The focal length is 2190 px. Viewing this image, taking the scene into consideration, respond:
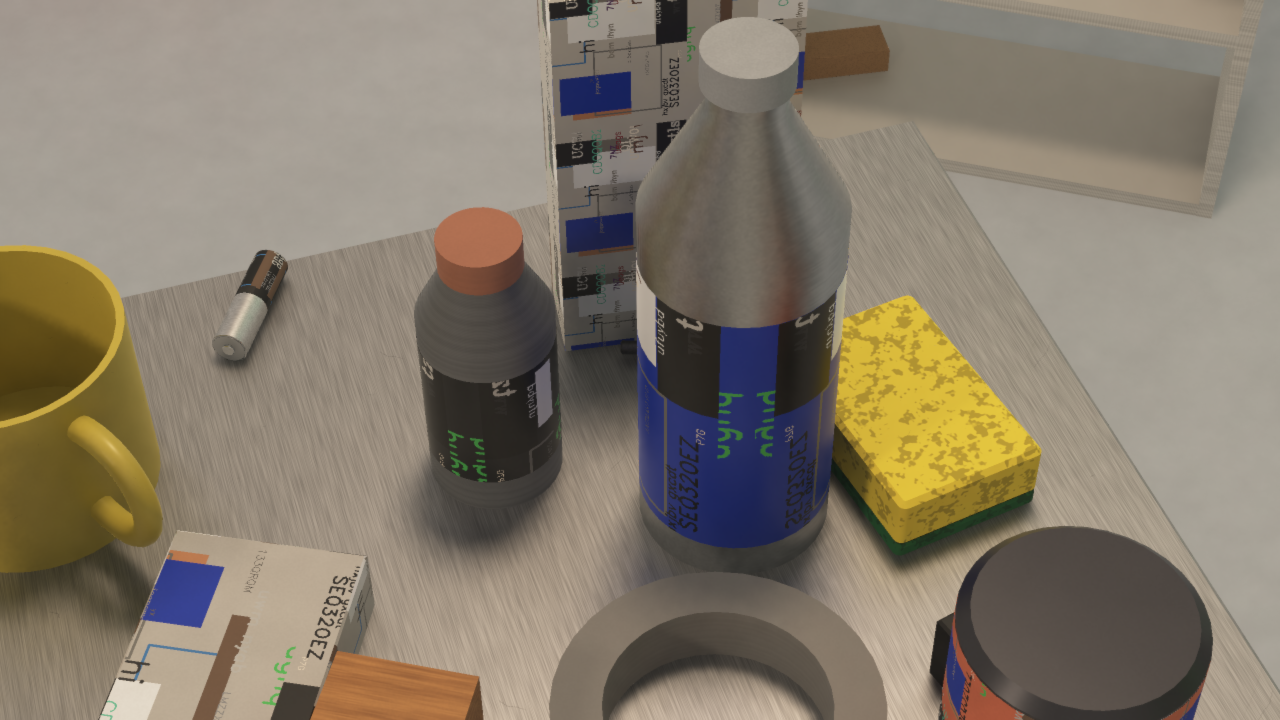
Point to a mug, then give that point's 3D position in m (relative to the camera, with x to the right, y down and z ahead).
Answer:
(78, 429), at (-0.191, 0.024, 0.746)

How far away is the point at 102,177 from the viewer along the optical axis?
237.4 centimetres

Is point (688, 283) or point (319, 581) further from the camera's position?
point (319, 581)

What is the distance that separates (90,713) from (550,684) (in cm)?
15.6

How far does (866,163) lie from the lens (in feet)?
3.077

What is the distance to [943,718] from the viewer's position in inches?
26.18

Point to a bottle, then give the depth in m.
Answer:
(740,314), 0.689 m

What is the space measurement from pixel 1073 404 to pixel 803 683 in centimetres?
17.2

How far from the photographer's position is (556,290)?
86.5cm

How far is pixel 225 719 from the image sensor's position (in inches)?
27.86

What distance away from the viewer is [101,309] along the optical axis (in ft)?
2.620

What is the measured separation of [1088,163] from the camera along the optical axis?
235.2 centimetres

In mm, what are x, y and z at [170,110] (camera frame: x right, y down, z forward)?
(-525, -279, 2452)

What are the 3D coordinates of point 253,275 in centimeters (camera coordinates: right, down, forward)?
(-15.4, -3.4, 87.3)

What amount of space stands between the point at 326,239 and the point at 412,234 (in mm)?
1415

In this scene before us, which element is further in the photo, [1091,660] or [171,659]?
[171,659]

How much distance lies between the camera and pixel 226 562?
753 millimetres

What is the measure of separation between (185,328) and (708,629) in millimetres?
261

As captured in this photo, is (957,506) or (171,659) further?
(957,506)
